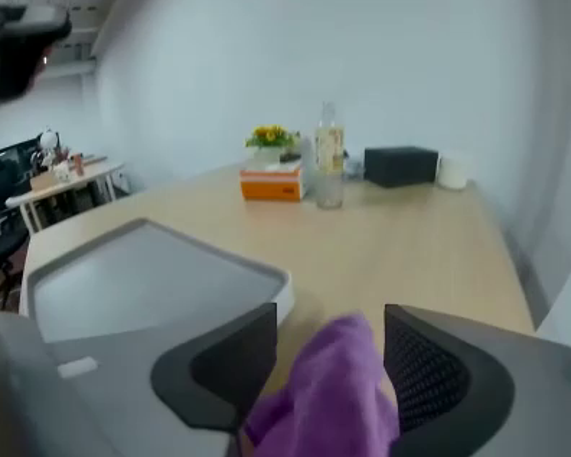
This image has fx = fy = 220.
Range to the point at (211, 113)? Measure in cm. Roughly 124.5cm
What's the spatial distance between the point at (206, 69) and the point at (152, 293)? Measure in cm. Roughly 140.0cm
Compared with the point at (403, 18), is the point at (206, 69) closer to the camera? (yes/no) No
